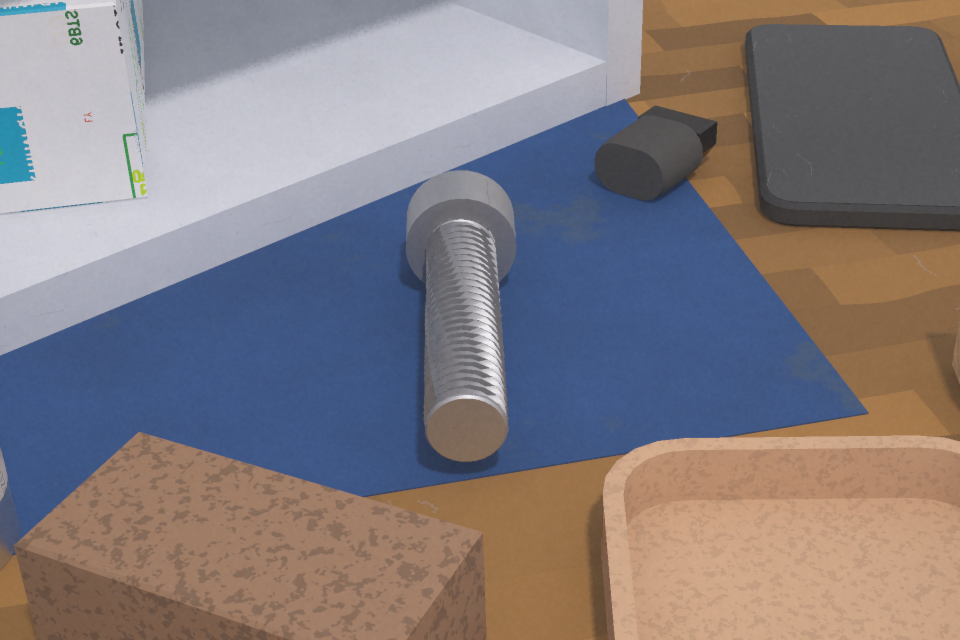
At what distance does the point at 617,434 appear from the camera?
363 mm

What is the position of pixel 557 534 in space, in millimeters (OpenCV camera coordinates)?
(17, 48, 333)

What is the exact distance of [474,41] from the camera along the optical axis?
0.539 m

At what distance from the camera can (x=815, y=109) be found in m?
0.503

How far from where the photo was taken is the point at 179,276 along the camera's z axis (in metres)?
0.431

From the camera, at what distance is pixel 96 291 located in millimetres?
414

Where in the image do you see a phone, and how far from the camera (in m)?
(855,126), 0.490 m

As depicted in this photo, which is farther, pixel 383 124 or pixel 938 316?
pixel 383 124

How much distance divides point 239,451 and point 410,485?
1.77 inches

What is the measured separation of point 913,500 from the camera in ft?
1.100

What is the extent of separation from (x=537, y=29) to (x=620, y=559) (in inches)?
11.31

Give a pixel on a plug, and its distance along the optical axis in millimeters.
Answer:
(654, 152), 457 millimeters

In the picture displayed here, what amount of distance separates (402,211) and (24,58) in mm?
122

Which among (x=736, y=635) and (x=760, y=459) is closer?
(x=736, y=635)

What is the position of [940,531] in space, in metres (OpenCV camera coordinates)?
(0.102, 0.047, 0.326)

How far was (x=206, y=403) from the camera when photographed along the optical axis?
0.379m

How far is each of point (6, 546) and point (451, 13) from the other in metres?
0.304

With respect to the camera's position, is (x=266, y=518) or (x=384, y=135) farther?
(x=384, y=135)

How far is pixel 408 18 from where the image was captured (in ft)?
1.839
